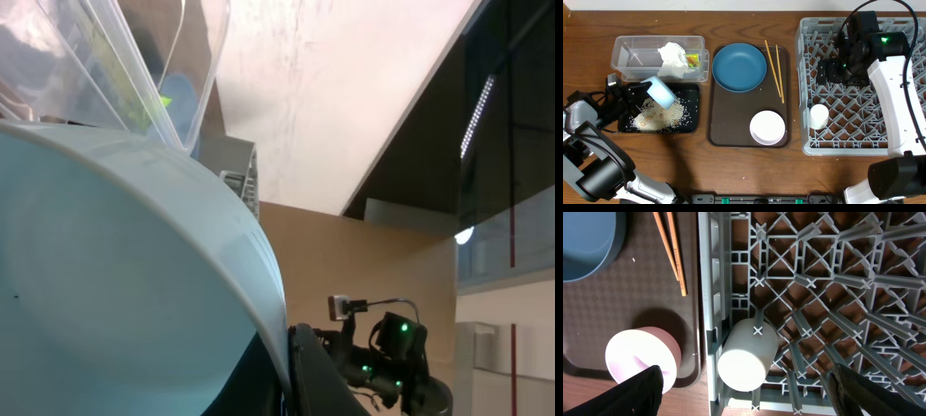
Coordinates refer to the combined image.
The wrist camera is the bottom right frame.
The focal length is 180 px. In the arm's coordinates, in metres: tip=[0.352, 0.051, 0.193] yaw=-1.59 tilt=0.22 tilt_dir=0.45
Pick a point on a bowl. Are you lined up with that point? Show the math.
Bowl: pixel (639, 356)
Where the gripper would land: (756, 306)
Offset right in the image ≈ -0.208 m
Offset up in the image ≈ -0.097 m
Image right, in the arm's axes = (cos(yaw), sin(yaw)) = (cos(-1.59), sin(-1.59)) = (-0.019, -1.000)
Image up, in the arm's axes = (-sin(yaw), cos(yaw)) = (1.000, -0.019)
Move = offset right × image right + offset up × image up = -0.208 × (-0.019, -1.000) + (-0.097) × (1.000, -0.019) = (-0.093, 0.210) m
Target = tip + move = (0.352, 0.051) + (-0.093, 0.210) = (0.259, 0.261) m
Length of the move = √((-0.093)² + 0.210²) = 0.230 m
Lined up (within 0.02 m)? 0.230 ≥ 0.02, so no
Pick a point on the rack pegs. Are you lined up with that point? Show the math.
Rack pegs: pixel (845, 324)
Where the gripper would land: (756, 306)
Offset right in the image ≈ 0.115 m
Offset up in the image ≈ -0.013 m
Image right, in the arm's axes = (cos(yaw), sin(yaw)) = (cos(-1.59), sin(-1.59)) = (-0.019, -1.000)
Image up, in the arm's axes = (-sin(yaw), cos(yaw)) = (1.000, -0.019)
Move = offset right × image right + offset up × image up = 0.115 × (-0.019, -1.000) + (-0.013) × (1.000, -0.019) = (-0.015, -0.115) m
Target = tip + move = (0.352, 0.051) + (-0.015, -0.115) = (0.337, -0.064) m
Length of the move = √((-0.015)² + (-0.115)²) = 0.116 m
Lined up (within 0.02 m)? 0.116 ≥ 0.02, so no
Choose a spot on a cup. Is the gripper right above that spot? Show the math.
Cup: pixel (744, 356)
Where the gripper would land: (756, 306)
Offset right in the image ≈ -0.009 m
Offset up in the image ≈ -0.040 m
Image right, in the arm's axes = (cos(yaw), sin(yaw)) = (cos(-1.59), sin(-1.59)) = (-0.019, -1.000)
Image up, in the arm's axes = (-sin(yaw), cos(yaw)) = (1.000, -0.019)
Move = offset right × image right + offset up × image up = -0.009 × (-0.019, -1.000) + (-0.040) × (1.000, -0.019) = (-0.040, 0.010) m
Target = tip + move = (0.352, 0.051) + (-0.040, 0.010) = (0.312, 0.061) m
Length of the move = √((-0.040)² + 0.010²) = 0.041 m
Lined up (within 0.02 m)? 0.041 ≥ 0.02, so no
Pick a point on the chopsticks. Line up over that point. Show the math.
Chopsticks: pixel (678, 254)
Where the gripper would land: (756, 306)
Offset right in the image ≈ -0.118 m
Offset up in the image ≈ 0.077 m
Image right, in the arm's axes = (cos(yaw), sin(yaw)) = (cos(-1.59), sin(-1.59)) = (-0.019, -1.000)
Image up, in the arm's axes = (-sin(yaw), cos(yaw)) = (1.000, -0.019)
Move = offset right × image right + offset up × image up = -0.118 × (-0.019, -1.000) + 0.077 × (1.000, -0.019) = (0.079, 0.117) m
Target = tip + move = (0.352, 0.051) + (0.079, 0.117) = (0.431, 0.168) m
Length of the move = √(0.079² + 0.117²) = 0.141 m
Lined up to begin with (within 0.02 m)? 0.141 ≥ 0.02, so no
